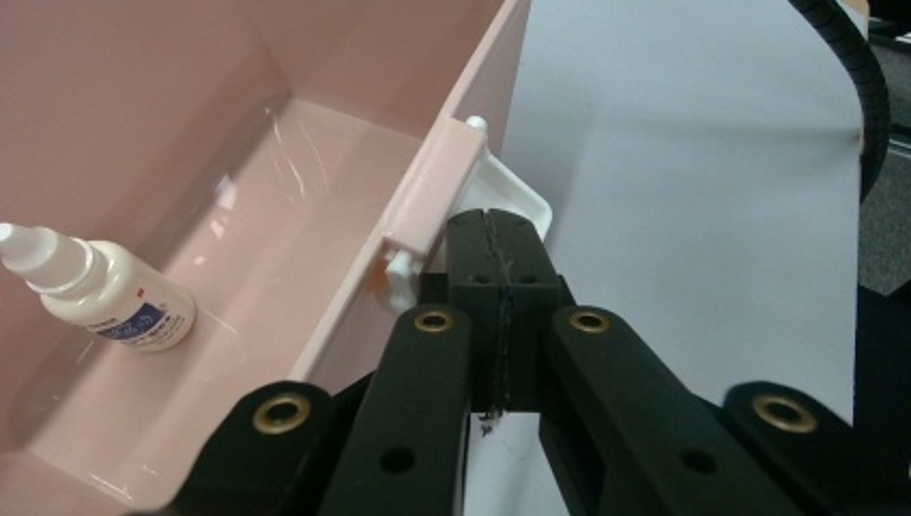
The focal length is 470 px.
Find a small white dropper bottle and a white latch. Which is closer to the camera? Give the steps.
Small white dropper bottle: pixel (102, 293), depth ≈ 16.0 cm
White latch: pixel (505, 194), depth ≈ 10.7 cm
Comparison: 10.7 < 16.0
Closer: white latch
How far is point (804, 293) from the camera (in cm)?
22.5
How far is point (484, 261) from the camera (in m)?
0.089
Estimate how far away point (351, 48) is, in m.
0.223
